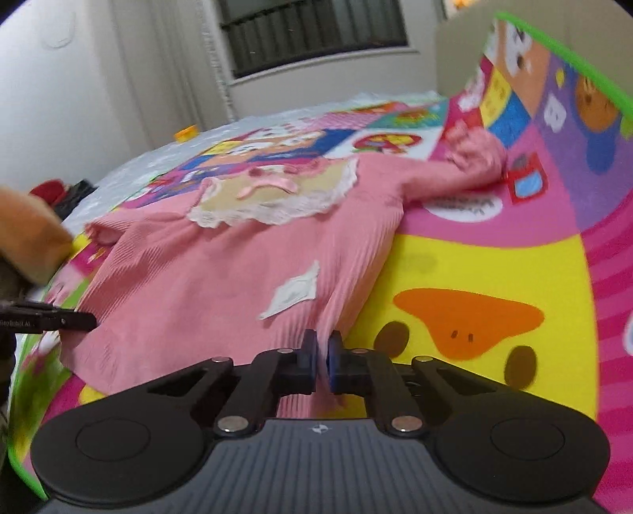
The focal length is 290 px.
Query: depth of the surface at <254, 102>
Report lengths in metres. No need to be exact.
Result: Around 2.00m
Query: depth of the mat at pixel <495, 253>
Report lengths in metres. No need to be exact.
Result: Around 0.19m
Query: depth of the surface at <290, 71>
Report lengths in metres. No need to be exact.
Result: Around 1.81m
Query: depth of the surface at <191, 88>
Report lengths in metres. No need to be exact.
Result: Around 1.91m
